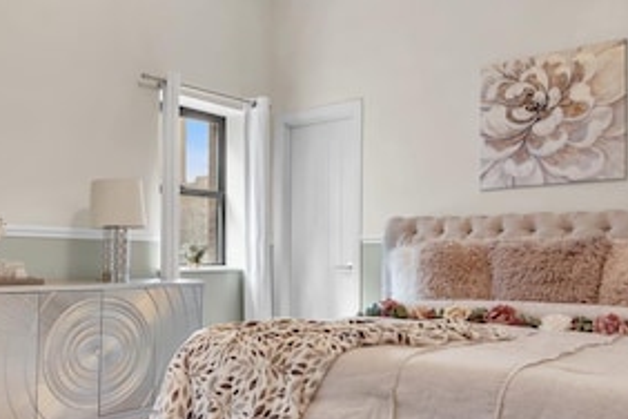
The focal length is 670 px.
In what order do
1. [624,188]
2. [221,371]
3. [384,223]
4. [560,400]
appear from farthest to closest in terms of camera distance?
[384,223], [624,188], [221,371], [560,400]

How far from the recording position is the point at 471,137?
14.3 ft

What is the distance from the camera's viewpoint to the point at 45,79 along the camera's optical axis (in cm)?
349

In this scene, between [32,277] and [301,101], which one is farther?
[301,101]

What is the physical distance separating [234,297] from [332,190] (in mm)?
1037

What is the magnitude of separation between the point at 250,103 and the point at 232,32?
51 centimetres

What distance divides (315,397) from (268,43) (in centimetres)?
370

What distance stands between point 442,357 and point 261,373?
1.76 ft

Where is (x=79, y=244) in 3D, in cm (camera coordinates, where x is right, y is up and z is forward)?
(-133, -19, 363)

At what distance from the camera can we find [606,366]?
1998 millimetres

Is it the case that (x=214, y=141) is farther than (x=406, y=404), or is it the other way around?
(x=214, y=141)

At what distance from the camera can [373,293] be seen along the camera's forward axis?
4625 millimetres

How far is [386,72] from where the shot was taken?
4710mm

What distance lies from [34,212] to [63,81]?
2.48ft

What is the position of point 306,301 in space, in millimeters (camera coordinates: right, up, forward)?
(-81, -693, 5042)

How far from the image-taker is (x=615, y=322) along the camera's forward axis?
9.61 ft

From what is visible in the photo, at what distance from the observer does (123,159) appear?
3940 millimetres

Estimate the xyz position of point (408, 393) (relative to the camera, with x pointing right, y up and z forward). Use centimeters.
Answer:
(25, -50, 188)

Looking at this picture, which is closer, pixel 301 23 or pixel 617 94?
pixel 617 94

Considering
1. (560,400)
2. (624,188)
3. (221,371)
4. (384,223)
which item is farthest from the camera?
(384,223)

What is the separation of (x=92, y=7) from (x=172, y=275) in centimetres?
163

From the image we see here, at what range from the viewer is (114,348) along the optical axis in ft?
10.6

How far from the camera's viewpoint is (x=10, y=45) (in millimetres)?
3320
